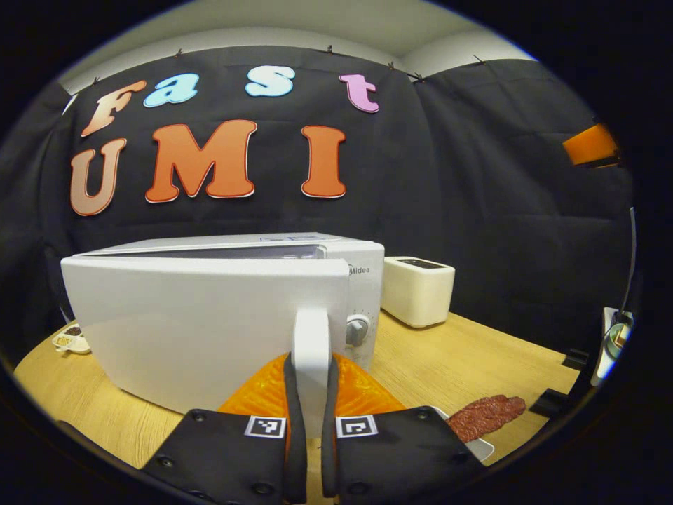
[INFO] pixel (x=308, y=95) depth value: 68 cm
[INFO] real distance the wooden table located at (x=474, y=358) to the partly open white microwave oven located at (x=208, y=329): 44 cm
[INFO] pixel (x=298, y=181) to pixel (x=308, y=95) straight line: 43 cm
[INFO] the wooden table located at (x=474, y=358) vs the partly open white microwave oven located at (x=208, y=329) depth delta: 19 cm
[INFO] closer to camera (pixel (x=299, y=351) vs pixel (x=298, y=181)): pixel (x=299, y=351)
[INFO] point-to-point distance pixel (x=299, y=351)–pixel (x=259, y=163): 71 cm
[INFO] est. distance pixel (x=383, y=214) to pixel (x=161, y=188): 81 cm
[INFO] pixel (x=383, y=214) distance to camera: 85 cm
